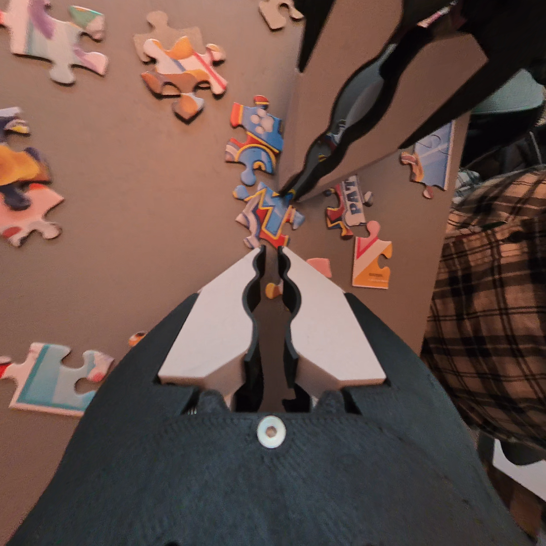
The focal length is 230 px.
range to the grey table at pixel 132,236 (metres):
0.132
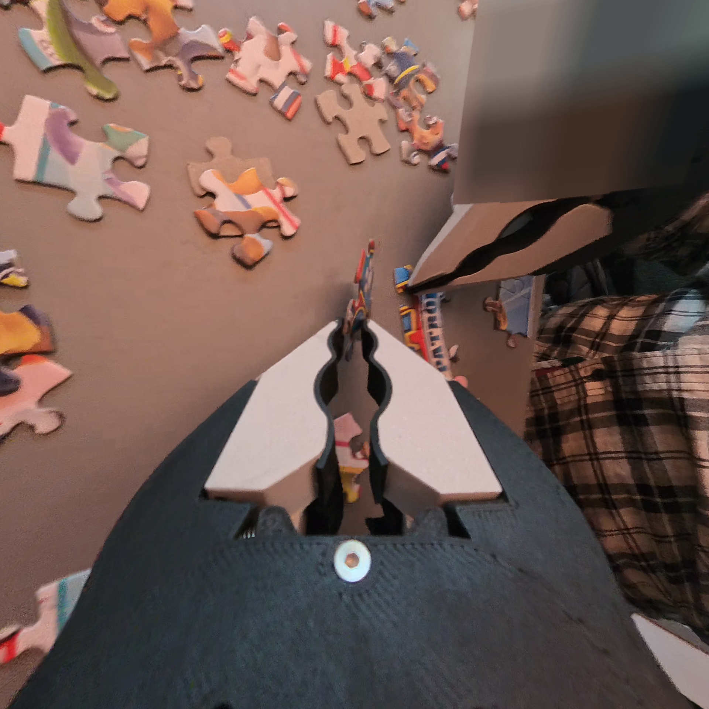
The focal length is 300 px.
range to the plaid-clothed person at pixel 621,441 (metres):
0.261
